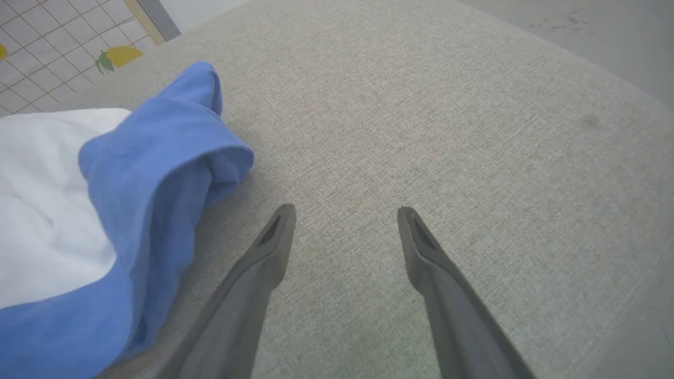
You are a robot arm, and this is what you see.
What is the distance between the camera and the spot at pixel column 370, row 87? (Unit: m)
0.201 m
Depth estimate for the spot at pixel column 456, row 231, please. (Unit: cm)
13.9 cm
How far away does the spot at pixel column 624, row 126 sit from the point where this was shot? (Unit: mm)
164 mm
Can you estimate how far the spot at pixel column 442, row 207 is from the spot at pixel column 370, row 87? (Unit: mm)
109 mm
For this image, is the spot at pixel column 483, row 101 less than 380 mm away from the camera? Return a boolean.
true
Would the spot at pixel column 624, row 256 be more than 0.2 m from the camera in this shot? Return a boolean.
false
